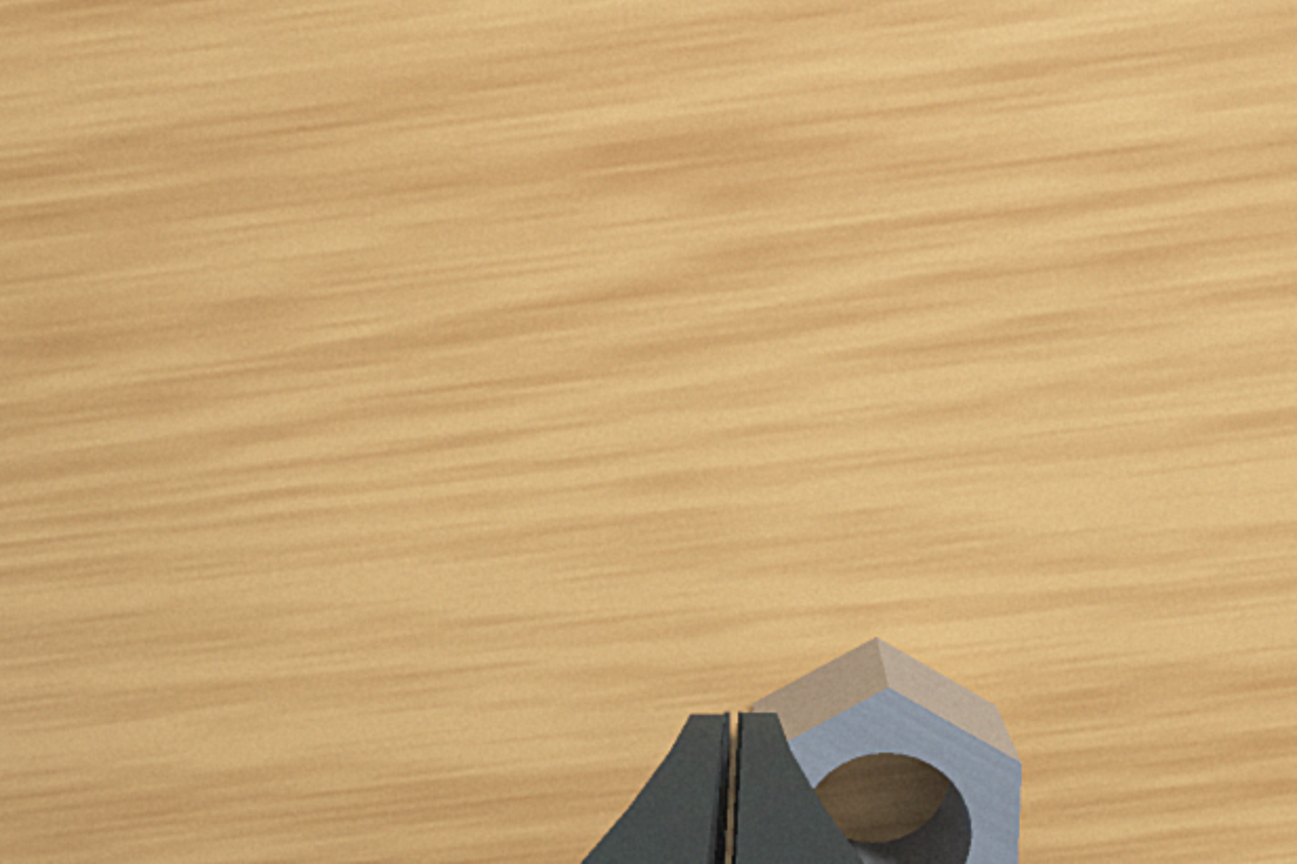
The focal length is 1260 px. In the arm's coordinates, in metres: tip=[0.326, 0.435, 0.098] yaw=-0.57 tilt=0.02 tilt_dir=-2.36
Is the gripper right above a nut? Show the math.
Nut: pixel (921, 724)
Going straight down, the gripper lands at: (740, 606)
Gap right in the image ≈ 0.021 m
Gap up in the image ≈ -0.009 m
Image right, in the arm's axes = (cos(yaw), sin(yaw)) = (cos(-0.57), sin(-0.57)) = (0.842, -0.540)
Image up, in the arm's axes = (-sin(yaw), cos(yaw)) = (0.540, 0.842)
Move = gap right × image right + gap up × image up = 0.021 × (0.842, -0.540) + (-0.009) × (0.540, 0.842) = (0.013, -0.019) m
New position = tip + move = (0.326, 0.435) + (0.013, -0.019) = (0.339, 0.416) m
Length of the move = √(0.013² + (-0.019)²) = 0.023 m
Lined up (within 0.02 m)? 0.023 ≥ 0.02, so no
